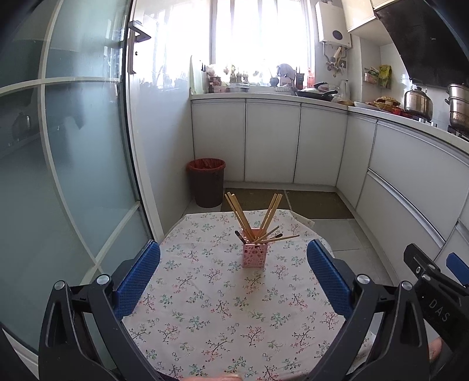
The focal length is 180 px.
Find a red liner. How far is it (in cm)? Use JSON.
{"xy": [207, 164], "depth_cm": 135.4}
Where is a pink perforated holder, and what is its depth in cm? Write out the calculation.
Pixel: (254, 256)
Endpoints: (242, 254), (266, 255)
Apparent size = √((266 − 242)² + (255 − 254)²) = 24 px
True size ≈ 7.0 cm
Distance from the camera = focal length × true size ÷ apparent size = 180 × 7.0 ÷ 24 = 52.5 cm
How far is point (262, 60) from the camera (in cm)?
151.5
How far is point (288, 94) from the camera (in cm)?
145.6
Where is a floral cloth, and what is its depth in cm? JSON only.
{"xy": [211, 308], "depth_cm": 39.6}
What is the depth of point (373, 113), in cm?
77.8
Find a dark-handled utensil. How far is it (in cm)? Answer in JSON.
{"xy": [240, 236], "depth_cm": 50.3}
